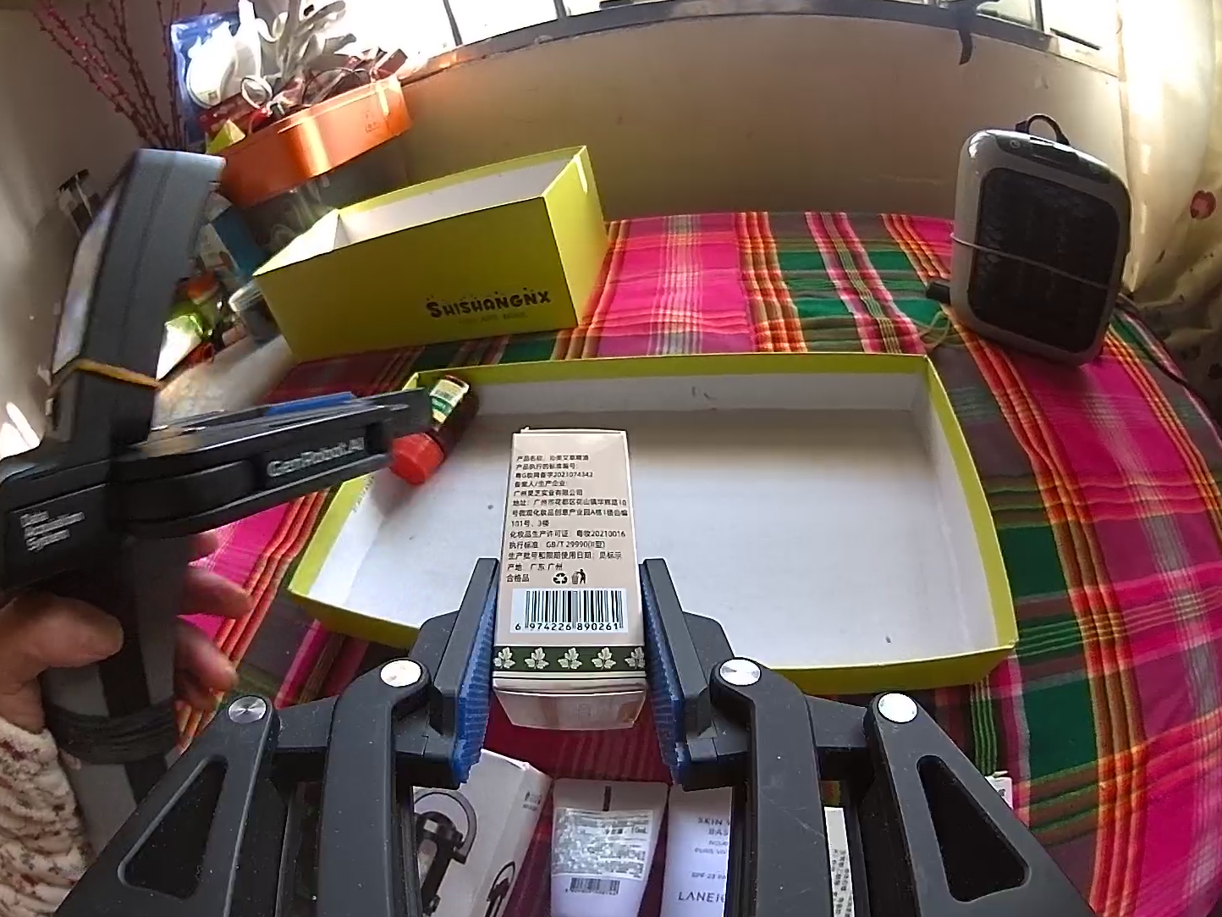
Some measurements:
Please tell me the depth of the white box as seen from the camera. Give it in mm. 117 mm
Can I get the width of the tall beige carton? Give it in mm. 29 mm
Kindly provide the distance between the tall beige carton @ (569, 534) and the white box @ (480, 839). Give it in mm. 98 mm
